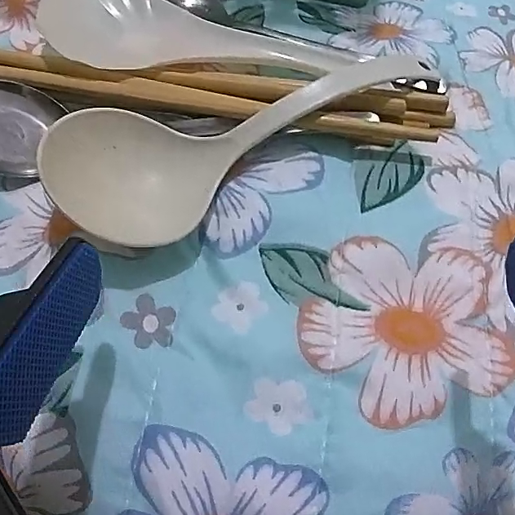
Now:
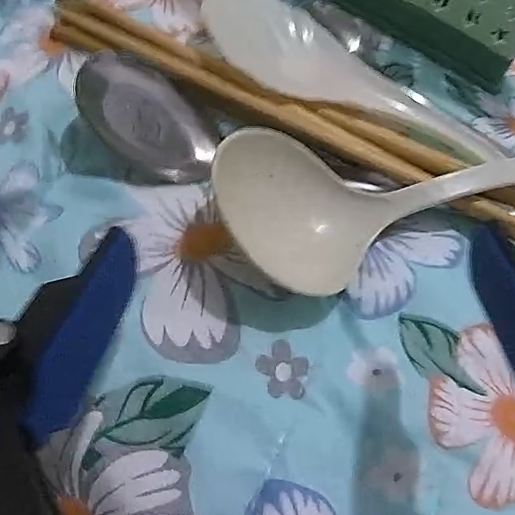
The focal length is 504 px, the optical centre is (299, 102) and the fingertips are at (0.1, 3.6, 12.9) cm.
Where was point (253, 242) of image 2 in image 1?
[85, 211]
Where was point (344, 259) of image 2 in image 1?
[190, 206]
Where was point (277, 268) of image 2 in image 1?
[112, 228]
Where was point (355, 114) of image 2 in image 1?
[197, 68]
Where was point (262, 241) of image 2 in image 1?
[96, 209]
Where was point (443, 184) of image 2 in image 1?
[282, 108]
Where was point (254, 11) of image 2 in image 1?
[93, 3]
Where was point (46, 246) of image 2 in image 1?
out of view
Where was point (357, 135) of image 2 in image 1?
[199, 87]
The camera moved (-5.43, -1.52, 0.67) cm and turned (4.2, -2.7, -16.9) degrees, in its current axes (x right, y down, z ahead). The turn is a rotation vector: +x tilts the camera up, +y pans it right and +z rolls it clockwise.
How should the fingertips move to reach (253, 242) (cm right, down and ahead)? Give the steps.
In image 1: (85, 211)
Lens distortion: too large to triangulate
Estimated depth ≈ 13.6 cm
Right of the camera = (x - centre x) * depth / focal length = (253 - 299) * 13.6 / 504 = -1.2 cm
Down from the camera = (y - centre y) * depth / focal length = (242 - 102) * 13.6 / 504 = 3.8 cm
From the fingertips = (right, down, depth) - fingertips = (-1.2, 3.8, 13.6) - (0.1, 3.6, 12.9) = (-1.3, 0.2, 0.7) cm
Is that point where the fingertips would close? maybe
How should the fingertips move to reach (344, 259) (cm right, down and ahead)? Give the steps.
In image 1: (190, 206)
Lens distortion: small
Without the rotation = (190, 206) rotated by (-4.2, 2.7, 16.9) degrees = (182, 210)
Disparity in x = 182 - 344 = -162 px
Pixels from centre = 182 - 299 = -117 px
Depth = (focal length * move right - pixels from centre * move ahead) / disparity = (504 * (-5.43) - (-117) * 0.67) / (-162) = (-2736.72 - (-78.39)) / (-162) = -2658.33 / (-162) = 16.4 cm
Right of the camera ≈ 1.5 cm
Down from the camera ≈ 5.3 cm
From the fingertips = (right, down, depth) - fingertips = (1.5, 5.3, 16.4) - (0.1, 3.6, 12.9) = (1.4, 1.7, 3.5) cm
Is that point where the fingertips would close? no
